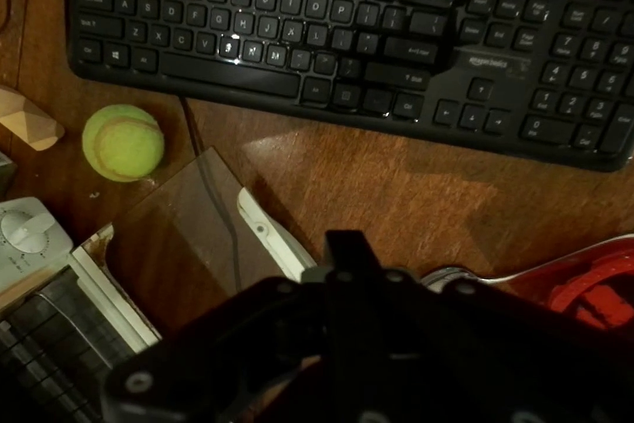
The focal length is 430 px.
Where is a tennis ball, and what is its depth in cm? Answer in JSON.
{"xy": [123, 137], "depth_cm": 33.0}
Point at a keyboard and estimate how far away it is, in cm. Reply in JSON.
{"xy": [491, 75], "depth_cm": 31.4}
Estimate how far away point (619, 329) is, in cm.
36.2
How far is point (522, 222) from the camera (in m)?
0.356
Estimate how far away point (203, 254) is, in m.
0.410
